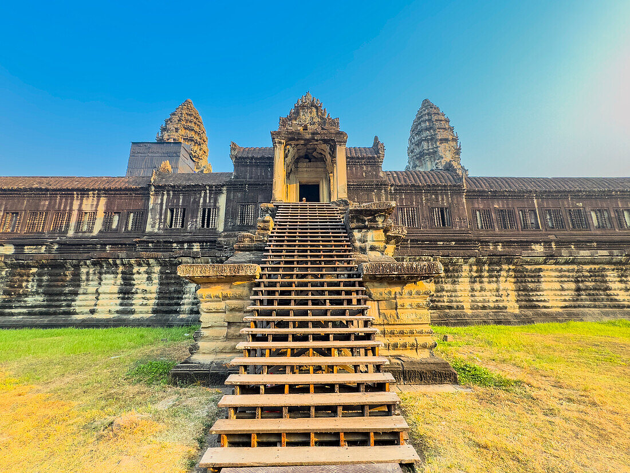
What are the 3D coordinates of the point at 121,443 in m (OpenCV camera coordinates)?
(-2.15, 2.30, 3.03)

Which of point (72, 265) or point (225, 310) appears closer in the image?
point (225, 310)

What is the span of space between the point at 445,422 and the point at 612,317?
1310 cm

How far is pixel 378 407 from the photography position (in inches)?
131

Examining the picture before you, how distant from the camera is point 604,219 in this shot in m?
19.6

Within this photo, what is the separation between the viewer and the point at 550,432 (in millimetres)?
3334

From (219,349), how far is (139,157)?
36370mm

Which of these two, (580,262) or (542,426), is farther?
(580,262)

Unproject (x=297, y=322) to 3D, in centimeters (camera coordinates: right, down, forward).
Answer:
(-30, 145, 459)

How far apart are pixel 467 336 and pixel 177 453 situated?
878cm

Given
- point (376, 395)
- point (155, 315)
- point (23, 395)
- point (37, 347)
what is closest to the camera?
point (376, 395)

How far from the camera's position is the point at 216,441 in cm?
302

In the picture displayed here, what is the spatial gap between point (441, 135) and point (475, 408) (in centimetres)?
3507

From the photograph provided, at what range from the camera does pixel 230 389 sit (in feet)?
15.0

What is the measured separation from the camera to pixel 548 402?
415 cm

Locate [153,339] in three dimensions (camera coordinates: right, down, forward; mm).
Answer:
(-4710, 3012, 7934)

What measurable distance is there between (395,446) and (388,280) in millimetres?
3030

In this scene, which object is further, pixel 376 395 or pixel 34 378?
pixel 34 378

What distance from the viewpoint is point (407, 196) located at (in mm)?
19234

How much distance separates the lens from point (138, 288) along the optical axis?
1013cm

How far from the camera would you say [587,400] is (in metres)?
4.23

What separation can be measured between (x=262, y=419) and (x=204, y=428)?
0.99m

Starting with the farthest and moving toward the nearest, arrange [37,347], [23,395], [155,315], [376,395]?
[155,315] > [37,347] > [23,395] > [376,395]
